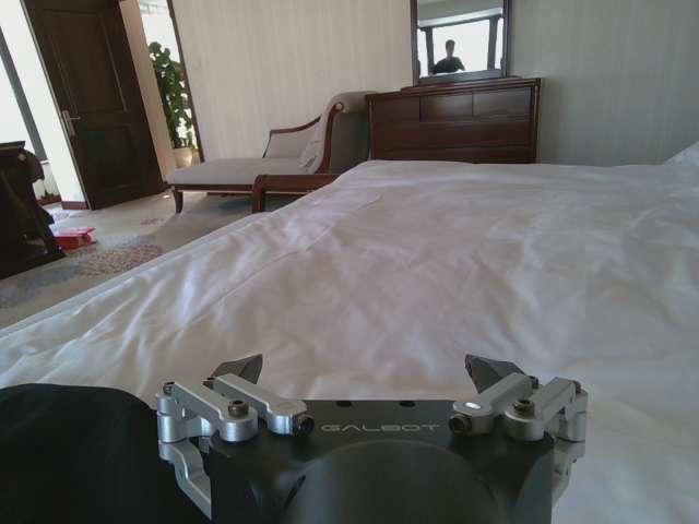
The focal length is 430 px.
Depth-wise, which is further back, the point at <366, 193> or the point at <210, 67>?
a. the point at <366, 193> b. the point at <210, 67>

b

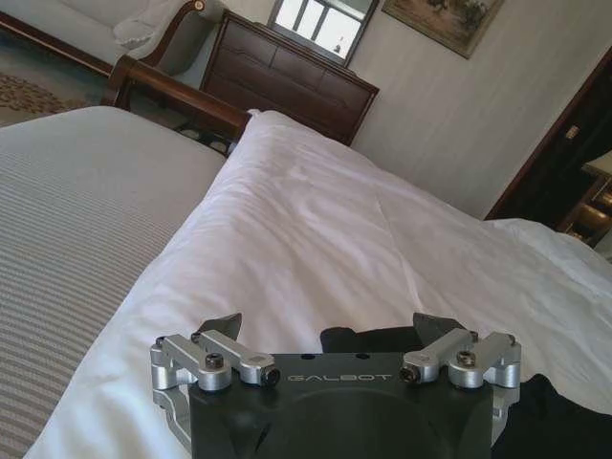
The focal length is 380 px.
Depth-wise, which is further back, the point at <105, 309> or the point at <523, 192>?
a. the point at <523, 192> b. the point at <105, 309>

a

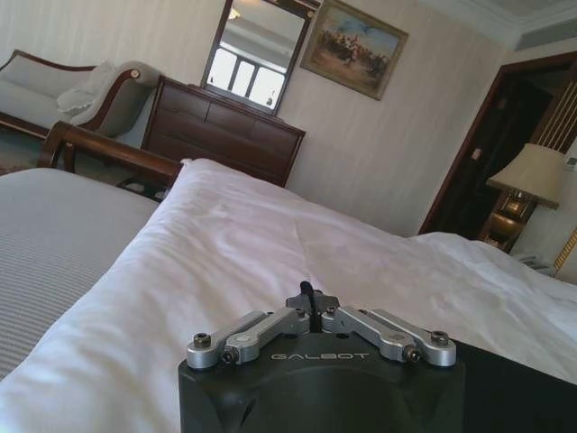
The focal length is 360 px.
Depth-wise, which is further back, the point at <137, 46> or the point at <159, 212>?
a. the point at <159, 212> b. the point at <137, 46>

b

